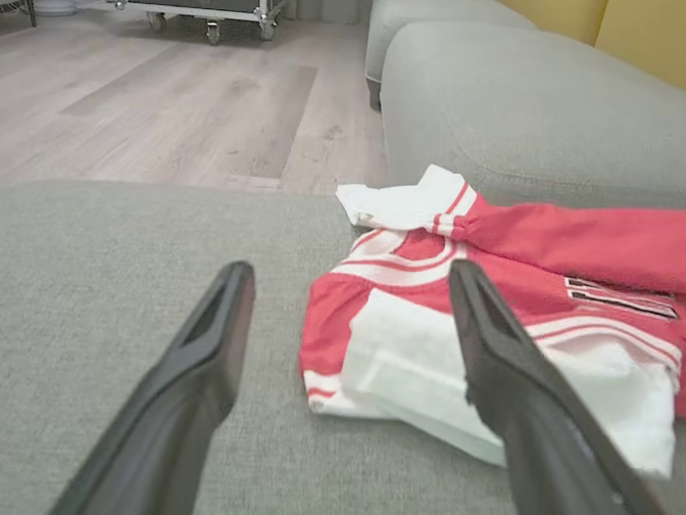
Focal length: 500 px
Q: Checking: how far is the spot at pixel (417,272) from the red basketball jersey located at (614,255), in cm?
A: 11.6
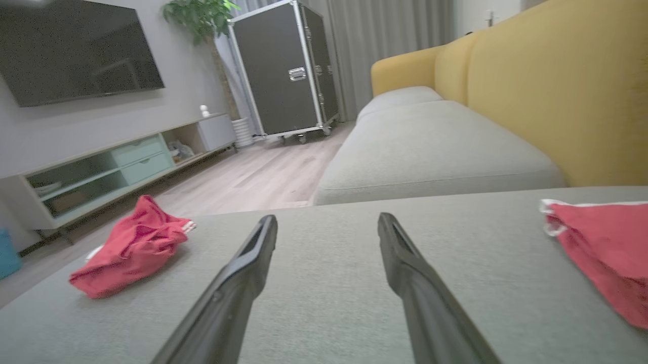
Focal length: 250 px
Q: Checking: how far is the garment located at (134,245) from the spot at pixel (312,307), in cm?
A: 26.0
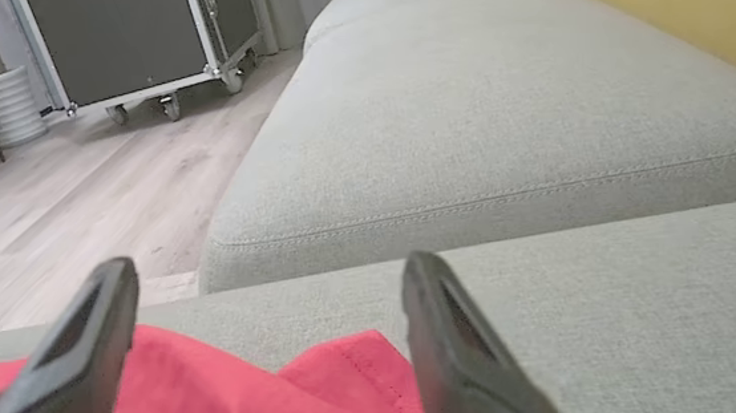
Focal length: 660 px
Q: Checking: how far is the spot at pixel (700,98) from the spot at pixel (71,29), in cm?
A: 249.2
